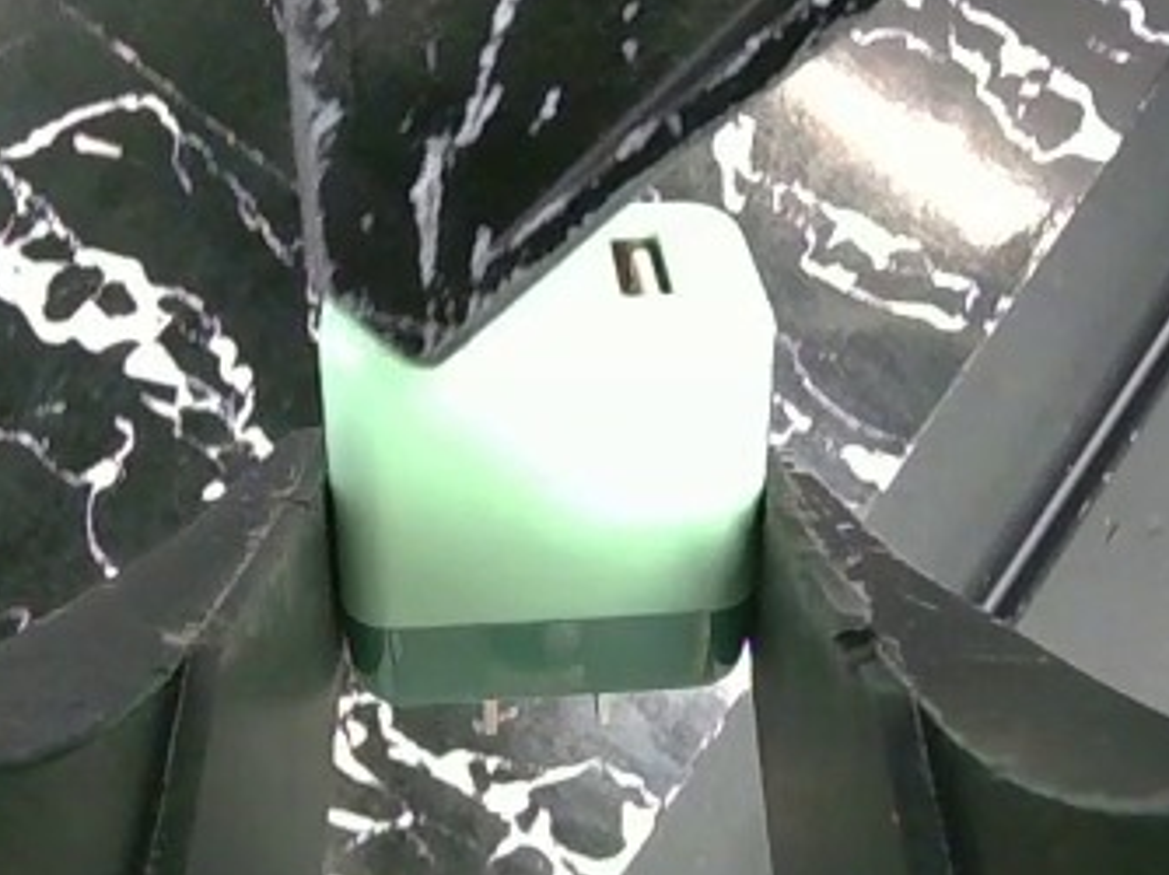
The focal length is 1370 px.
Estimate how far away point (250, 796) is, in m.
0.091
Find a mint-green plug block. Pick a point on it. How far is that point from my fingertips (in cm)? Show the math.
Where the fingertips would meet: pixel (558, 491), depth: about 14.9 cm
Mint-green plug block: pixel (544, 495), depth: about 12.0 cm
Ahead = object depth - fingertip depth = 12.0 - 14.9 = -2.9 cm
Right of the fingertips: about -0.1 cm
Down from the fingertips: about -0.3 cm
Distance = sqrt(ahead^2 + right^2 + down^2) = sqrt((-2.9)^2 + (-0.1)^2 + (-0.3)^2) = 2.9 cm
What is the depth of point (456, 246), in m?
0.102
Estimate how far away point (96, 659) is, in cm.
8.6
